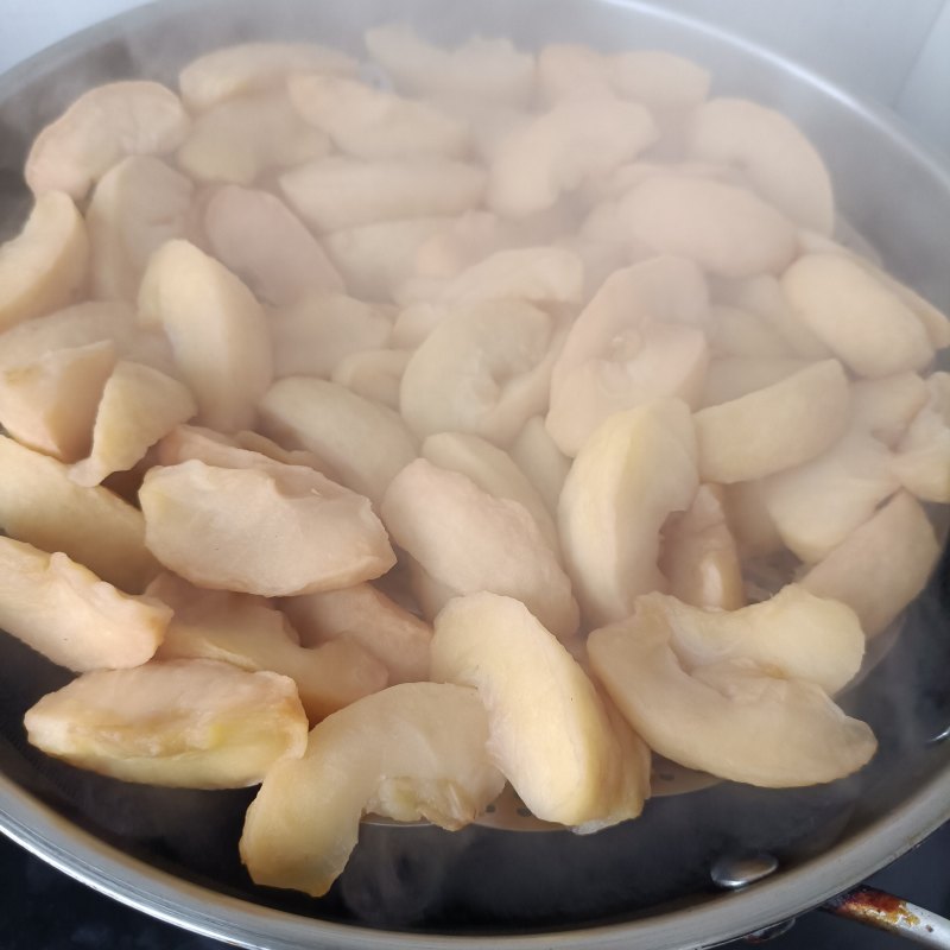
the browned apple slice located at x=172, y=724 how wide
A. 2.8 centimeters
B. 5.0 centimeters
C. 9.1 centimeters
A. 2.8 centimeters
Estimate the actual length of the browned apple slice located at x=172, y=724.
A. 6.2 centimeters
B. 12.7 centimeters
A. 6.2 centimeters
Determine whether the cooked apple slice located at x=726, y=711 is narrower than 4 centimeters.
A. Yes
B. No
A. Yes
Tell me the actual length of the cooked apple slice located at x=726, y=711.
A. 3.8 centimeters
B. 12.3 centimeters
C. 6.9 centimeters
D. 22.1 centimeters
C. 6.9 centimeters
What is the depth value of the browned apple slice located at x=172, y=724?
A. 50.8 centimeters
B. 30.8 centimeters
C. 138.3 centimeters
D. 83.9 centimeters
B. 30.8 centimeters
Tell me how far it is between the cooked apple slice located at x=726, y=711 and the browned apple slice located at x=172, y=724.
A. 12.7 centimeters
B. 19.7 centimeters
A. 12.7 centimeters
